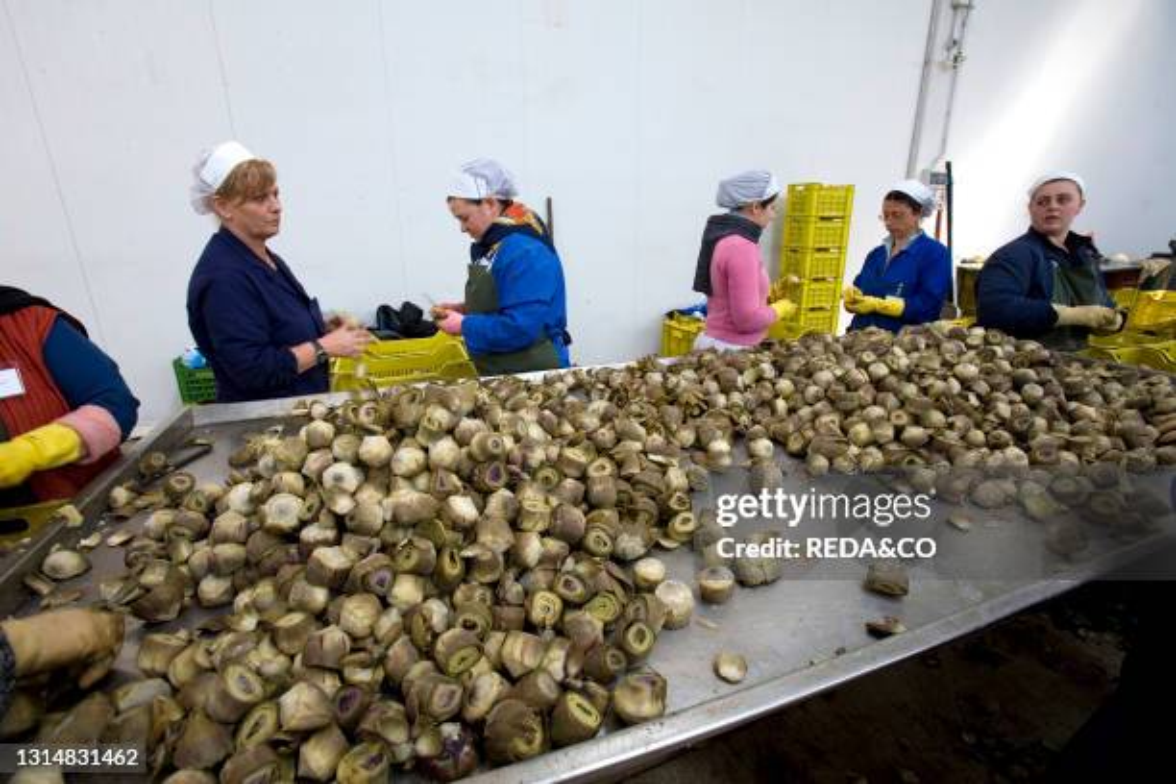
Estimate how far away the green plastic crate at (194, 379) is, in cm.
377.9
